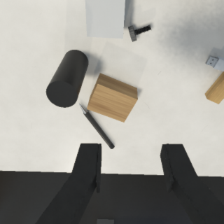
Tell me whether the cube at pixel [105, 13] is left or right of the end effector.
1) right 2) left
2
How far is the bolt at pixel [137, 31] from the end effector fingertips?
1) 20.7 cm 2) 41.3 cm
1
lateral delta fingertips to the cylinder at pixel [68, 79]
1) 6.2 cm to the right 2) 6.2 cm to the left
2
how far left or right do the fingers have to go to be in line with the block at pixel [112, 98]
1.3 cm to the left
